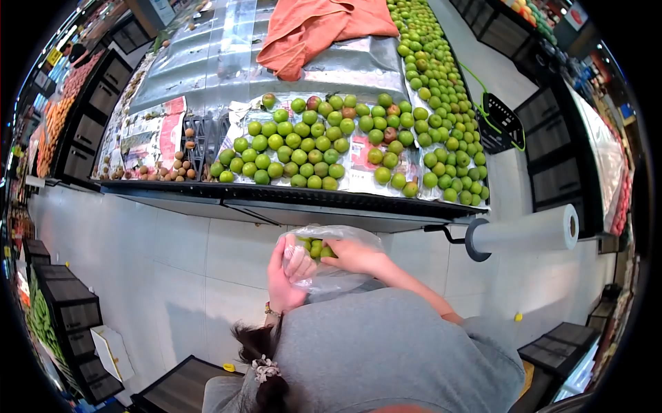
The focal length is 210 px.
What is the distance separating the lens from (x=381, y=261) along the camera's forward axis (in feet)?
1.230

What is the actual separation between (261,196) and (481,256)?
0.635 m

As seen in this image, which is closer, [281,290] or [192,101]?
[281,290]

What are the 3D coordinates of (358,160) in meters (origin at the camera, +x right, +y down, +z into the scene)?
(0.075, -0.108, 0.486)

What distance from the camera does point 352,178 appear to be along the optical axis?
475 mm

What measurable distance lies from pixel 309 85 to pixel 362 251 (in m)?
0.428

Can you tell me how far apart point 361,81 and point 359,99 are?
0.051m

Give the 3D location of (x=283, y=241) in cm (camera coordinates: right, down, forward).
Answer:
(-6.2, 5.1, 30.5)

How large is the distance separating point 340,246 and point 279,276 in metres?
0.162

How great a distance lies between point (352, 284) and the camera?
1.166ft

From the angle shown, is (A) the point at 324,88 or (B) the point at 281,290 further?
(A) the point at 324,88

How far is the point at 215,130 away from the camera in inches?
20.43

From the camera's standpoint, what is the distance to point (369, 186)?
47.2cm

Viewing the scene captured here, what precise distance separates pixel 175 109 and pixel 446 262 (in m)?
1.766

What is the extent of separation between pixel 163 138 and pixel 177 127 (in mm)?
64

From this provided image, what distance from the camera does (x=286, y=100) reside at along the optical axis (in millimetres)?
514

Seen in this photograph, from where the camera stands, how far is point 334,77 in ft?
1.573

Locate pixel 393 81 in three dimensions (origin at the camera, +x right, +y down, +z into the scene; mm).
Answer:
(183, -343, 485)

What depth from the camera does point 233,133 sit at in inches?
19.66

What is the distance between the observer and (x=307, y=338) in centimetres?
20.8
